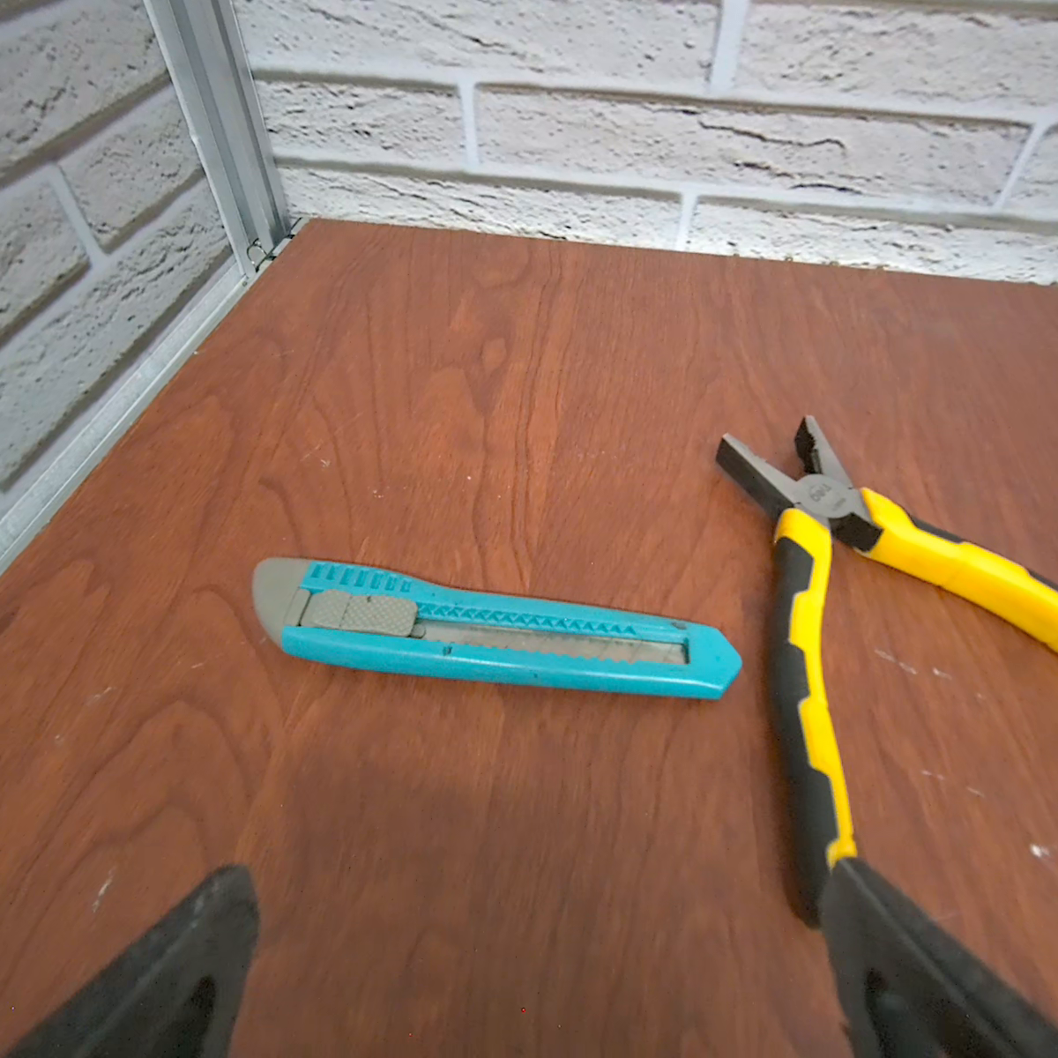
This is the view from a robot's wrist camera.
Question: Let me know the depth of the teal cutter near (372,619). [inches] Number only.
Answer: 7

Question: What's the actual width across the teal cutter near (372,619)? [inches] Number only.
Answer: 1

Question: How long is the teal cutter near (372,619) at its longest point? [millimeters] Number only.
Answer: 156

